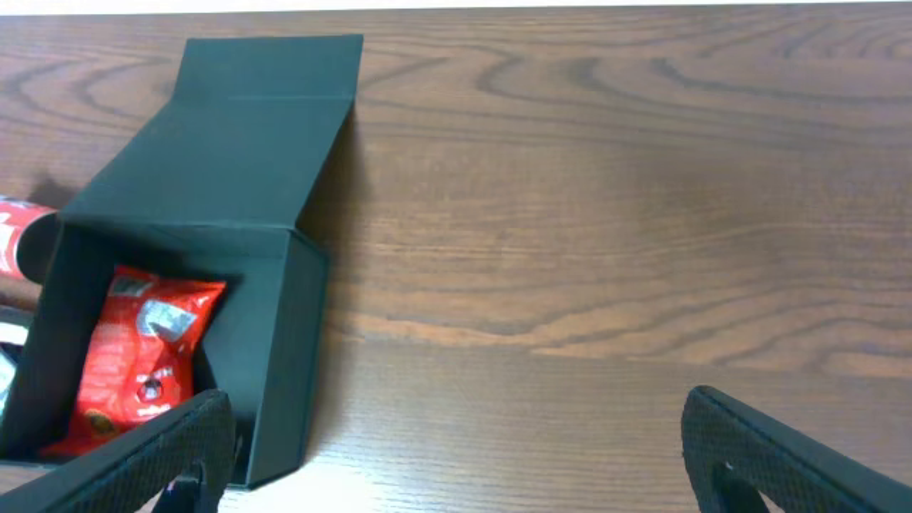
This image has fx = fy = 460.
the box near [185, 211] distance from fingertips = 343 mm
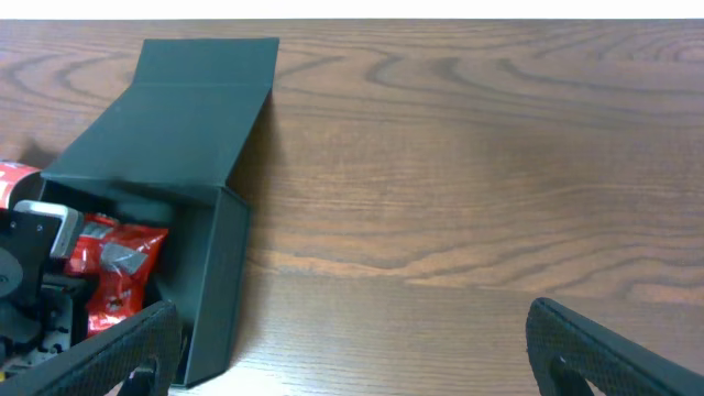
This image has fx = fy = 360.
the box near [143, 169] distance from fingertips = 346 mm
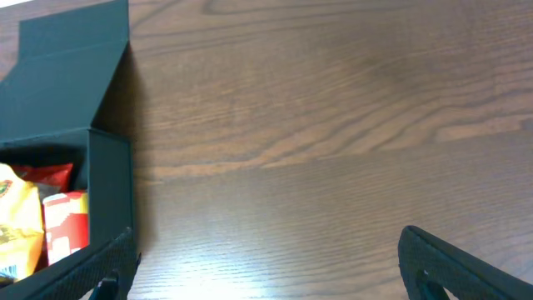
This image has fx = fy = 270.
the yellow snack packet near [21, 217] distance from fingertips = 381 mm
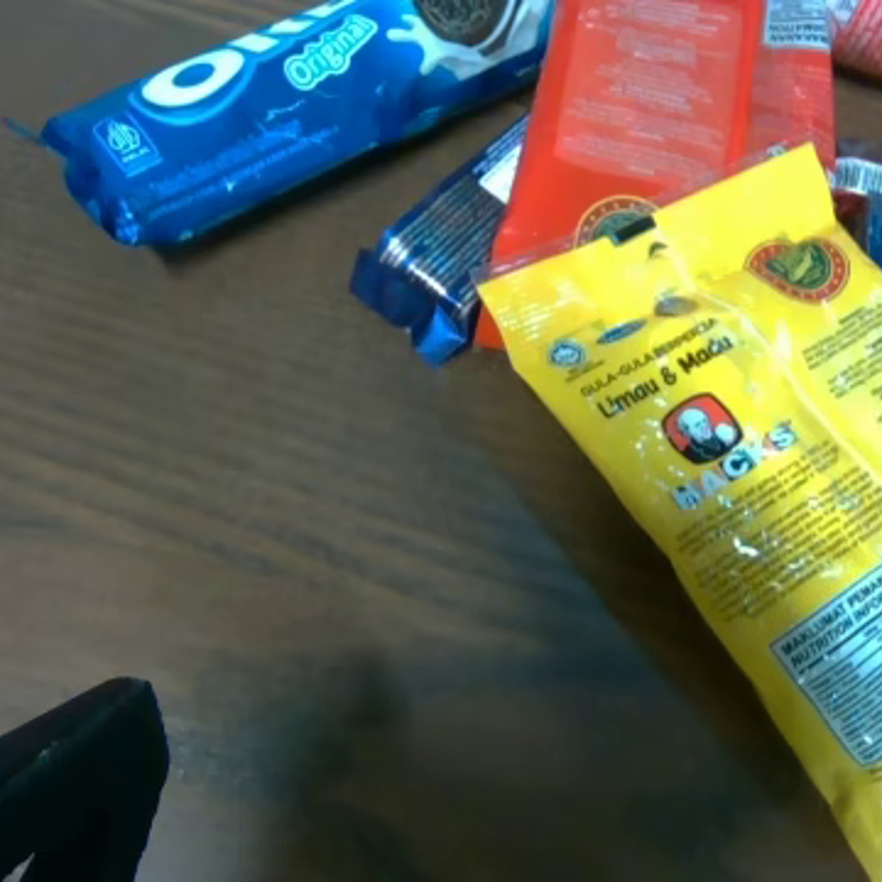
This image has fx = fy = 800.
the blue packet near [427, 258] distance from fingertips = 149 mm
